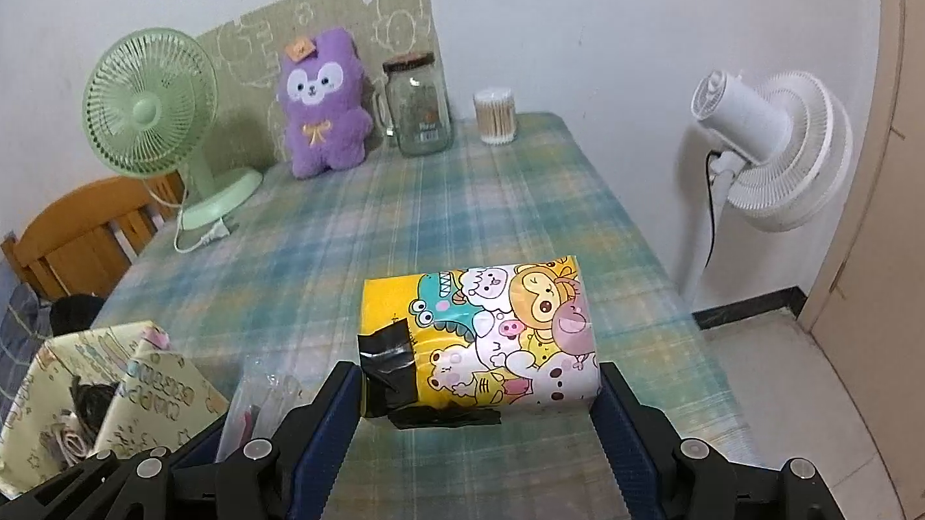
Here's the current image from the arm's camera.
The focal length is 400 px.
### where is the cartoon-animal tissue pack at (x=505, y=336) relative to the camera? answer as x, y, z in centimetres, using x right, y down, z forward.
(0.9, 2.1, 11.8)

